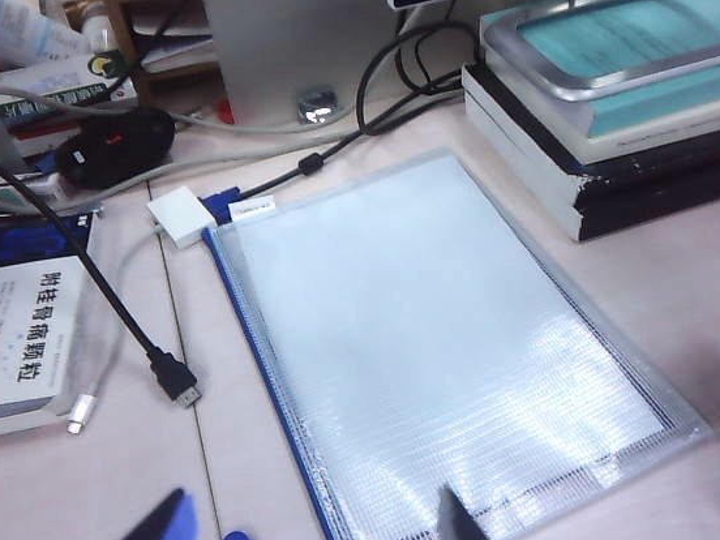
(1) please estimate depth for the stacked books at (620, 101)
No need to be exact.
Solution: 45 cm
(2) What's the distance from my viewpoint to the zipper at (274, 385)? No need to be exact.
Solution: 41 cm
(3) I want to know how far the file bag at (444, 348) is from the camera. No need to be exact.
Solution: 42 cm
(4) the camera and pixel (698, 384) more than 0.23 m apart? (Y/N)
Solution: Y
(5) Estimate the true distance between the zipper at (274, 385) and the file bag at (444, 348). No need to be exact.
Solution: 12 cm
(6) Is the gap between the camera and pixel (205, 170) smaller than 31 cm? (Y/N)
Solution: N
